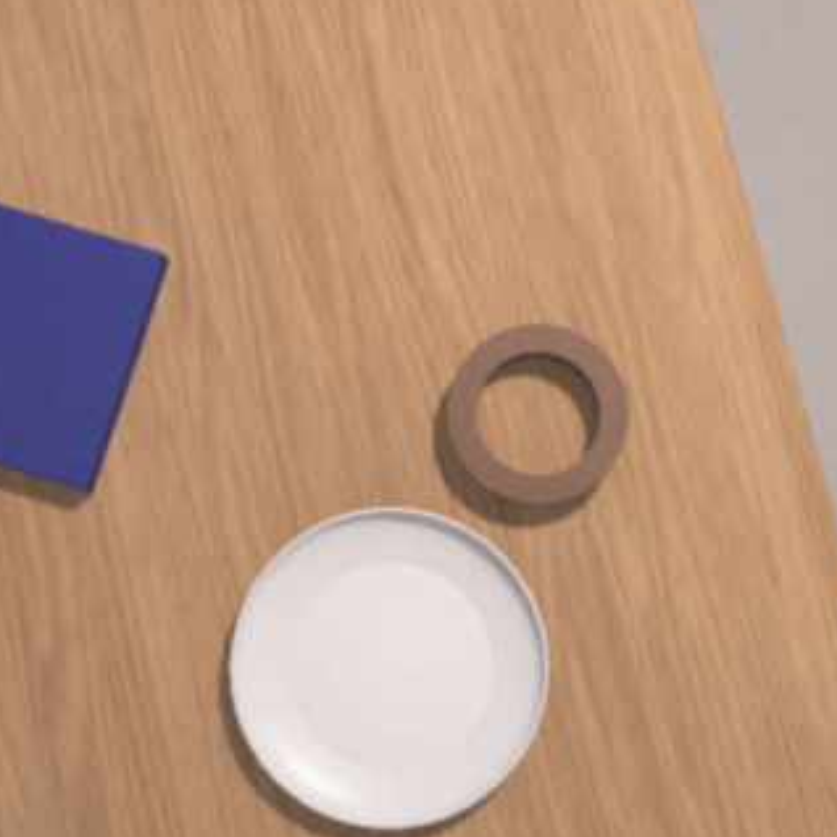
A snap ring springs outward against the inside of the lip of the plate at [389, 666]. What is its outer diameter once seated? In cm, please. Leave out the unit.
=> 18.7
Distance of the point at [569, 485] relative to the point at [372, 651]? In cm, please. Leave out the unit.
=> 15.7
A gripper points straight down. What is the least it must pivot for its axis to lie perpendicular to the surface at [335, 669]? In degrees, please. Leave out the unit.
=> 0
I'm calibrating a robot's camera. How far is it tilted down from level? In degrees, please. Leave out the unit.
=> 81
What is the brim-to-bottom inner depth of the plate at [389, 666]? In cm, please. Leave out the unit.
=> 1.8
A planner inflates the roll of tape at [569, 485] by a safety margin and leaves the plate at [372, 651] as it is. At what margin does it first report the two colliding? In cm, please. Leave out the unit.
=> 2.7
